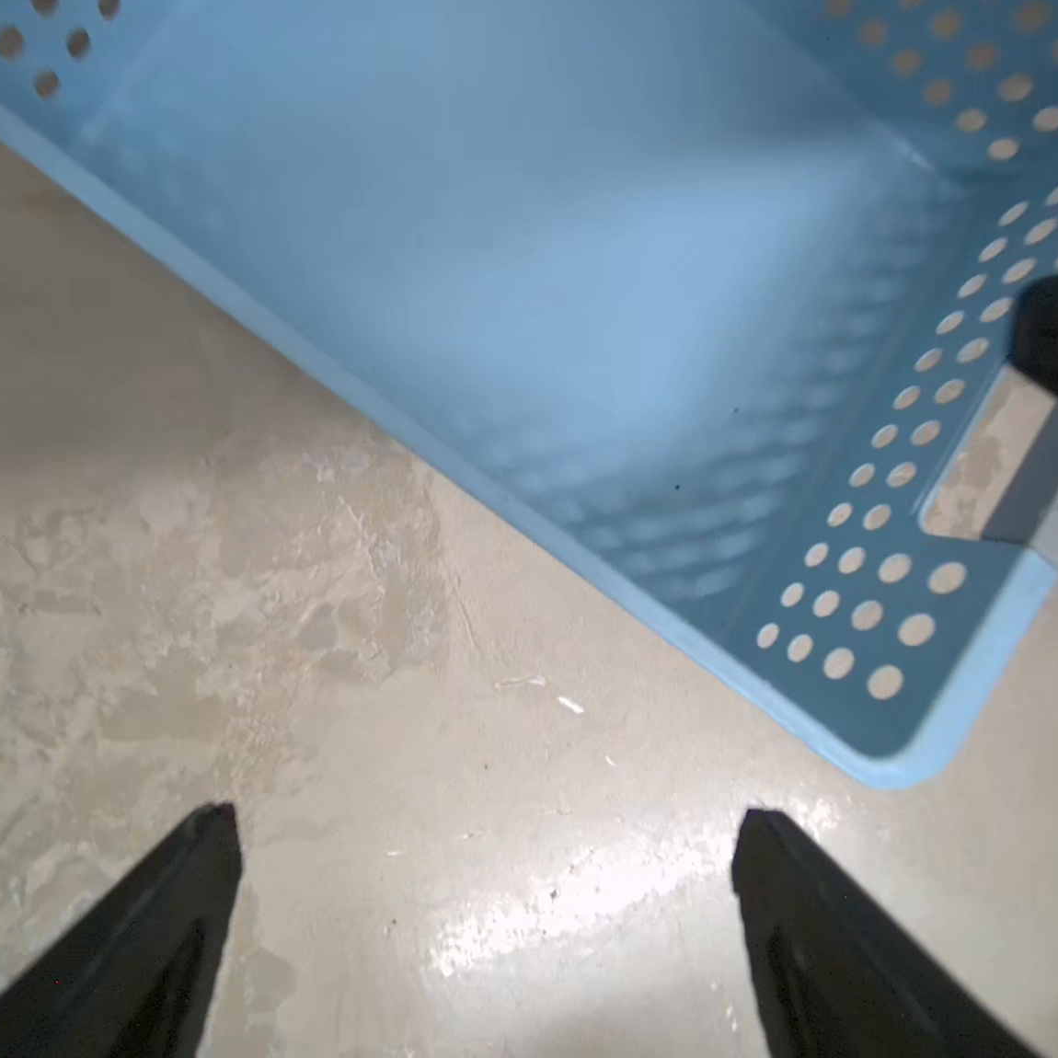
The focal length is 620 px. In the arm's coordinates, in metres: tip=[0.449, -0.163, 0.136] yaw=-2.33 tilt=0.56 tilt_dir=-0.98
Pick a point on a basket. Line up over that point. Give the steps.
Basket: at (548, 240)
Going straight down, the gripper lands at: (451, 681)
Error right in the picture ≈ 0.033 m
Error up in the picture ≈ 0.138 m
Picture right, in the arm's axes = (cos(yaw), sin(yaw)) = (cos(-2.33), sin(-2.33)) = (-0.688, -0.725)
Picture up, in the arm's axes = (-sin(yaw), cos(yaw)) = (0.725, -0.688)
Move = error right × picture right + error up × picture up = 0.033 × (-0.688, -0.725) + 0.138 × (0.725, -0.688) = (0.077, -0.119) m
Goal = tip + move = (0.449, -0.163) + (0.077, -0.119) = (0.526, -0.282) m
Length of the move = √(0.077² + (-0.119)²) = 0.142 m
Lined up already (within 0.02 m)? 0.142 ≥ 0.02, so no
